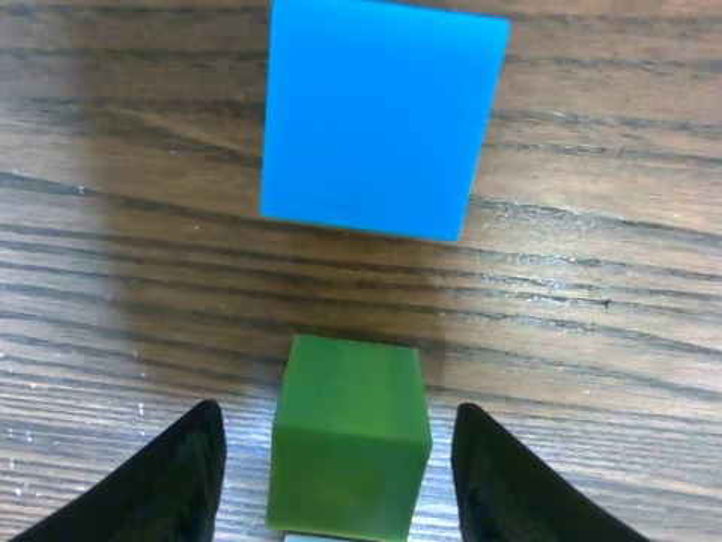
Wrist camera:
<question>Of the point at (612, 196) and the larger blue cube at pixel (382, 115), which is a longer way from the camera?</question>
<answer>point at (612, 196)</answer>
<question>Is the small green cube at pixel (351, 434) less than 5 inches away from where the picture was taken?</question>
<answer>Yes.</answer>
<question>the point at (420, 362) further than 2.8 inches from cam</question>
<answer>Yes.</answer>
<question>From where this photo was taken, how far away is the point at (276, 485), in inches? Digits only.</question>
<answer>2.7</answer>
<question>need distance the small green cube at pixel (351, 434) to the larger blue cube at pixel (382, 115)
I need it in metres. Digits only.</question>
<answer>0.049</answer>
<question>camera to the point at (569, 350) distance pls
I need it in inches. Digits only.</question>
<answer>4.1</answer>
